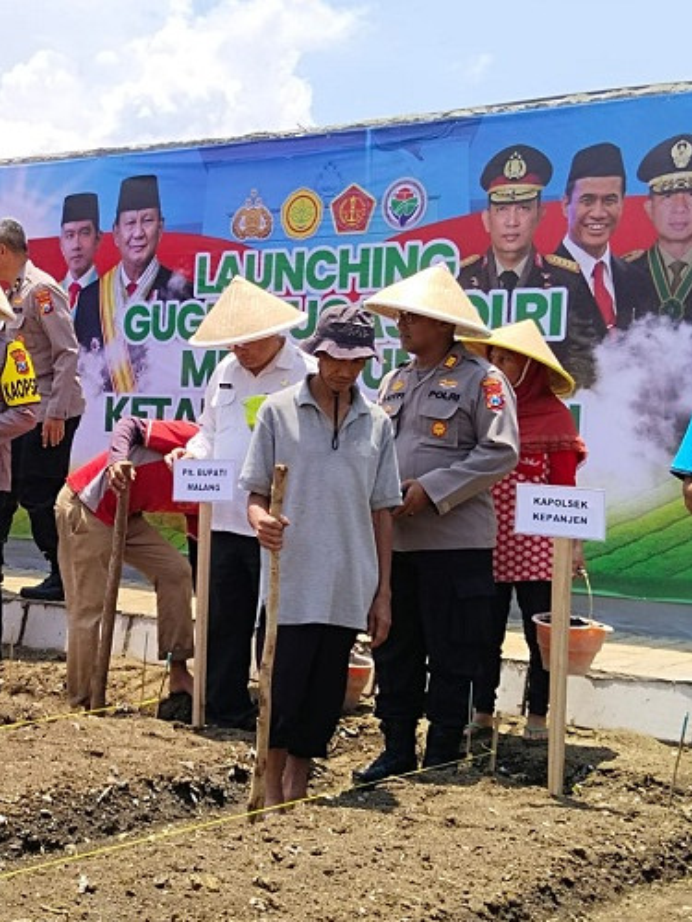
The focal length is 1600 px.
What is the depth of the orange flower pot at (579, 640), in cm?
556.2
